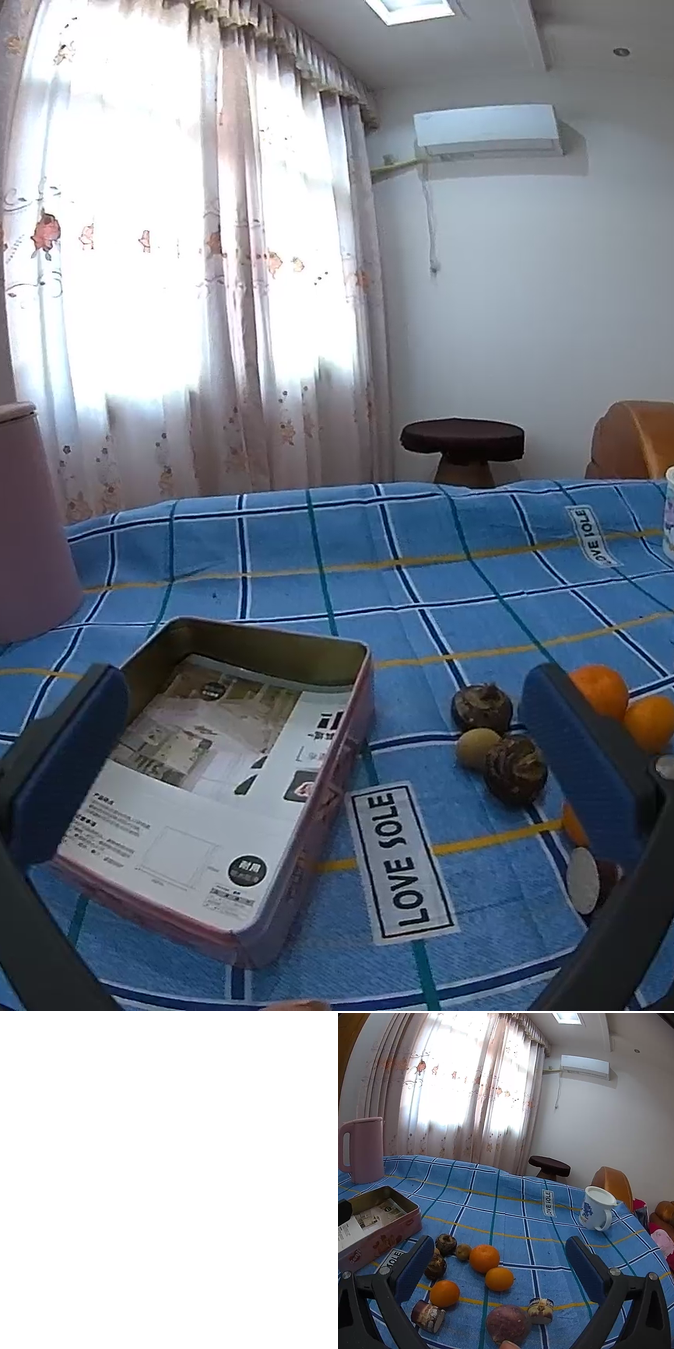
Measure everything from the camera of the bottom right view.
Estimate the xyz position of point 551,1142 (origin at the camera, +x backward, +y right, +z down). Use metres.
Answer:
(-2.488, 0.746, -0.639)

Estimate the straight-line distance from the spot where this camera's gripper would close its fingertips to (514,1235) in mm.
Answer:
201

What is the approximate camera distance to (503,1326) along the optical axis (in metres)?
0.105

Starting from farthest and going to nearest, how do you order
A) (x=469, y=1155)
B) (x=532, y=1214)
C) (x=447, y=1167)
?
(x=469, y=1155)
(x=447, y=1167)
(x=532, y=1214)

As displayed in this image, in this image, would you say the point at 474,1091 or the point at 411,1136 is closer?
the point at 411,1136

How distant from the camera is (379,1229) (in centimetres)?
17.8

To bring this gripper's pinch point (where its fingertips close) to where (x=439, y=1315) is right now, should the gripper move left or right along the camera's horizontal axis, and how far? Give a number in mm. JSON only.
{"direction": "left", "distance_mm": 67}

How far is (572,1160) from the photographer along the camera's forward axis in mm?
2349

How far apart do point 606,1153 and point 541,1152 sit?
106.3cm

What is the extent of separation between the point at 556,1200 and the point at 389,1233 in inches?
16.87

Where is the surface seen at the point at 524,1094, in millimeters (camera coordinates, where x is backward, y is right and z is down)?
(-2024, 269, -1240)

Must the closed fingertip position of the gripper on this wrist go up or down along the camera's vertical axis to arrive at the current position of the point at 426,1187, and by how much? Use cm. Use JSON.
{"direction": "up", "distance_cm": 2.9}

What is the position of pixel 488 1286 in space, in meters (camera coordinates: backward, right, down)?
(-0.182, -0.023, 0.145)

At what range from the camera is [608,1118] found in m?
1.900

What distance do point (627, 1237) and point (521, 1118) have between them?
2.149 m

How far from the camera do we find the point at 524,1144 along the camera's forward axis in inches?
97.49

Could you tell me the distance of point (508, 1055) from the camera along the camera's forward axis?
1.469m

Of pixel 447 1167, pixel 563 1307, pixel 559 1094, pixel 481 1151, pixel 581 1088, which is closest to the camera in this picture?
pixel 563 1307

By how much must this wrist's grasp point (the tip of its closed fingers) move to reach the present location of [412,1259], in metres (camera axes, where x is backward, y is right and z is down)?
(0.057, -0.048, -0.001)

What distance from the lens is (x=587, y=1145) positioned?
2175 millimetres

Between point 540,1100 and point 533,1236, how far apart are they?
263.2 cm

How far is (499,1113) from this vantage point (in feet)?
5.852

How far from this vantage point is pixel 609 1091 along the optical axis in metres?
1.769

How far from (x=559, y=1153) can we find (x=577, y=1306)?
249.1 centimetres

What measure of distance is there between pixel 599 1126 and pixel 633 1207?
1472 mm

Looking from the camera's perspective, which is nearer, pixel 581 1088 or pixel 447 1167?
pixel 447 1167

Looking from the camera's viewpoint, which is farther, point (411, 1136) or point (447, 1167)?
point (411, 1136)
